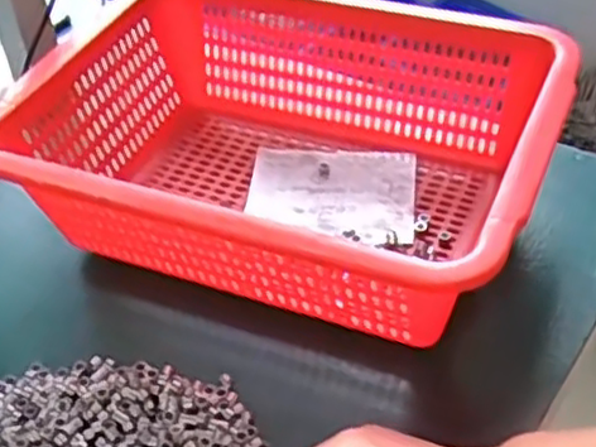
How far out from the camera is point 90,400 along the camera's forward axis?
0.448m

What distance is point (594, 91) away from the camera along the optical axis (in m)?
1.751

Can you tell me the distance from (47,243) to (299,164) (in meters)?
0.176

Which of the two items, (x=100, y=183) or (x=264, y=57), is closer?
(x=100, y=183)

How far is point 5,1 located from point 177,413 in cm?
34.4

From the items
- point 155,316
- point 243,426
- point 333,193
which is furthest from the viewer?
point 333,193

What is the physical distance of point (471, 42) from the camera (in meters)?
0.535

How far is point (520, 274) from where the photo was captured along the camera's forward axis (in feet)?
1.624

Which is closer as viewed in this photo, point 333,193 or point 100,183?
point 100,183

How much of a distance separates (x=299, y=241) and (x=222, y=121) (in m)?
0.260

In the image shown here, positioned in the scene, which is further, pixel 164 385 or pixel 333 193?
pixel 333 193

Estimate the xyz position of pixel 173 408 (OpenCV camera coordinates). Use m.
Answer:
(-0.065, 0.097, 0.440)

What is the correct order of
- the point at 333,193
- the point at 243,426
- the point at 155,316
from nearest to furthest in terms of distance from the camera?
the point at 243,426
the point at 155,316
the point at 333,193

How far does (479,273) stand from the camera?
0.369 meters

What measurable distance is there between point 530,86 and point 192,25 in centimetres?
24.8

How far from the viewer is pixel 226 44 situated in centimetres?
62.1

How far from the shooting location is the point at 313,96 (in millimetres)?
607

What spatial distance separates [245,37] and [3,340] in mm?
268

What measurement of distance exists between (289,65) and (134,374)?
0.258m

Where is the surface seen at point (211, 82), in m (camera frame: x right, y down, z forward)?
(-0.065, -0.106, 0.639)

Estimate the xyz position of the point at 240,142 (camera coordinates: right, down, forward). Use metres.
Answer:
(-0.041, -0.058, 0.610)

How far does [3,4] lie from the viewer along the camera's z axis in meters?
0.619

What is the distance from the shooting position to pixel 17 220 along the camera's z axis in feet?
1.842
